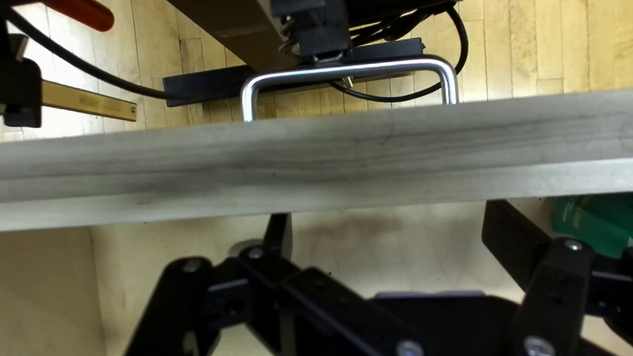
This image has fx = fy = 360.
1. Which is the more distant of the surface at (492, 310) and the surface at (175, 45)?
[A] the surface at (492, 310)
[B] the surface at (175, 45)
B
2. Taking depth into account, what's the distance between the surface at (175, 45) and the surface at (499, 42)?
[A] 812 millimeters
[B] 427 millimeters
A
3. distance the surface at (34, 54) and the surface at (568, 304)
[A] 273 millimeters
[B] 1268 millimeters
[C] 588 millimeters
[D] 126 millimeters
B
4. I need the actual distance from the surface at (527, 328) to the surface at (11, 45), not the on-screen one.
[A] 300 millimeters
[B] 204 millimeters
A
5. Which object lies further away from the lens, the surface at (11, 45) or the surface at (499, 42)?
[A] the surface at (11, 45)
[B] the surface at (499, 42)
B
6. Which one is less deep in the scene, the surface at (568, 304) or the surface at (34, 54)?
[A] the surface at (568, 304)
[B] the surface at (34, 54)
A
